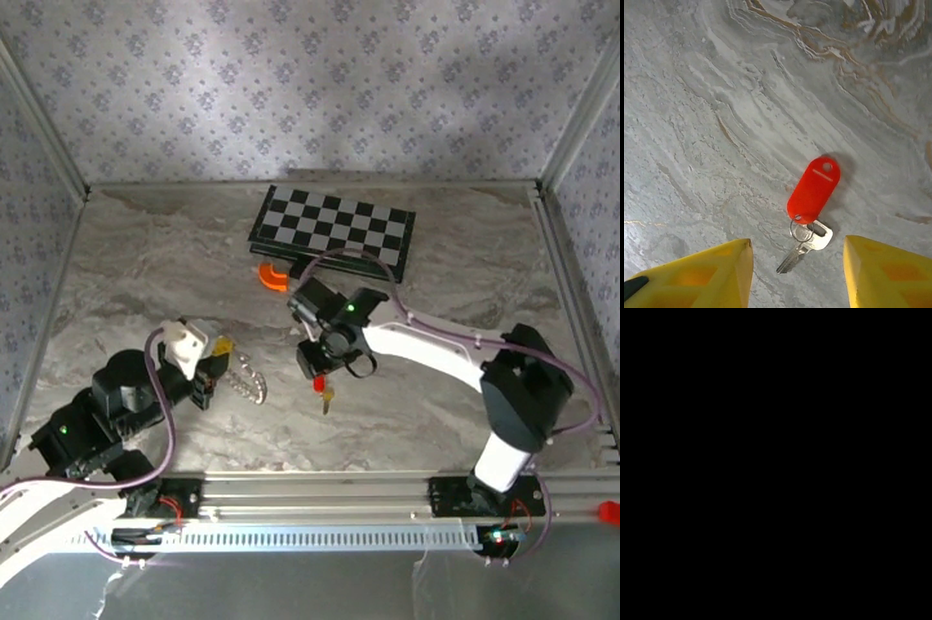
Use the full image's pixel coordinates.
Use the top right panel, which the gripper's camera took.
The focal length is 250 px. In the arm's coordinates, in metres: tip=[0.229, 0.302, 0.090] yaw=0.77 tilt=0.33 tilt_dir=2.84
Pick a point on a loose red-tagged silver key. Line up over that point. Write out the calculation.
Loose red-tagged silver key: at (811, 204)
Where the gripper would land: (815, 192)
Error right in the image ≈ -0.003 m
Error up in the image ≈ -0.009 m
Image right, in the arm's axes = (cos(yaw), sin(yaw)) = (cos(0.77), sin(0.77)) = (0.718, 0.696)
Image up, in the arm's axes = (-sin(yaw), cos(yaw)) = (-0.696, 0.718)
Move = error right × image right + error up × image up = -0.003 × (0.718, 0.696) + (-0.009) × (-0.696, 0.718) = (0.004, -0.009) m
Goal = tip + move = (0.229, 0.302) + (0.004, -0.009) = (0.233, 0.293) m
Length of the move = √(0.004² + (-0.009)²) = 0.010 m
Lined up before moving (within 0.02 m)? 0.010 < 0.02, so yes
